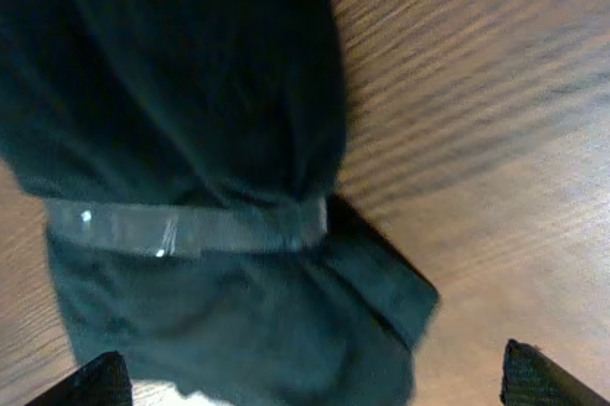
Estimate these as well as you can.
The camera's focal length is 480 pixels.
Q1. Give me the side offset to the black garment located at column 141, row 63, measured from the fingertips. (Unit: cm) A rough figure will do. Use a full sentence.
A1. Laterally, the black garment located at column 141, row 63 lies away from the gripper tips by 4cm to the left.

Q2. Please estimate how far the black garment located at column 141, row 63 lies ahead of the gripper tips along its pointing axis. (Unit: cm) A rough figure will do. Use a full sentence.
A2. The axial distance from the jaws to the black garment located at column 141, row 63 is 5cm.

